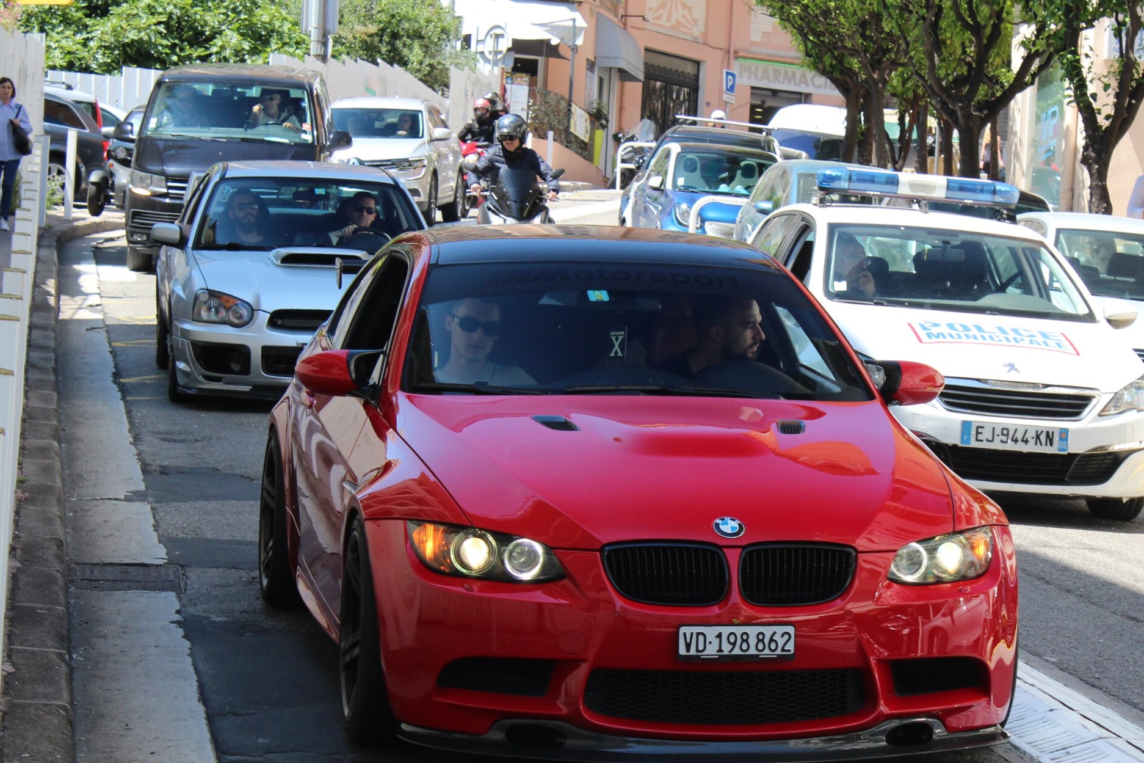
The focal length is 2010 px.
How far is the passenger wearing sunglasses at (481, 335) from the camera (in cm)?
647.3
